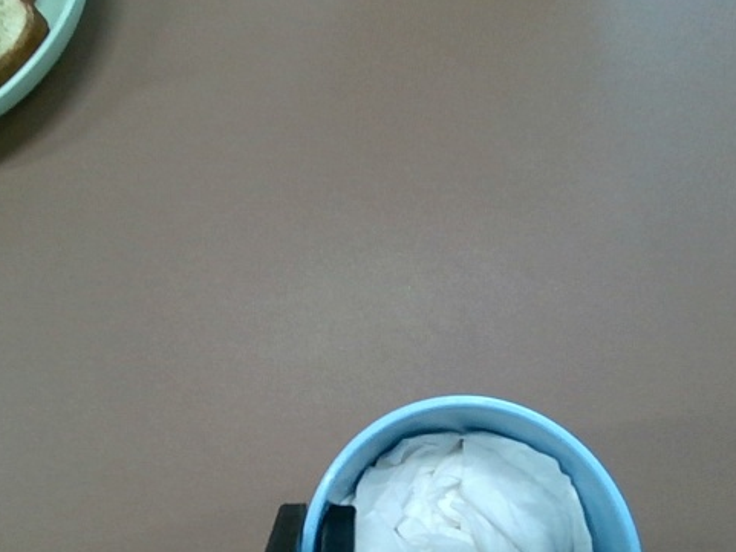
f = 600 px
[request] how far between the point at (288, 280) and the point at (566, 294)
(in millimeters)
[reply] 118mm
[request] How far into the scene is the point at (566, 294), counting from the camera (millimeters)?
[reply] 249mm
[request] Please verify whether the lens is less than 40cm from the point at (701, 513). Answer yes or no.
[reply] yes
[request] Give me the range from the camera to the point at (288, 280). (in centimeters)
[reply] 25.9cm
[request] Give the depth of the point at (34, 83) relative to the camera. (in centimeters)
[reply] 27.7cm
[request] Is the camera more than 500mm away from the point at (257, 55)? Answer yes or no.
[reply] no
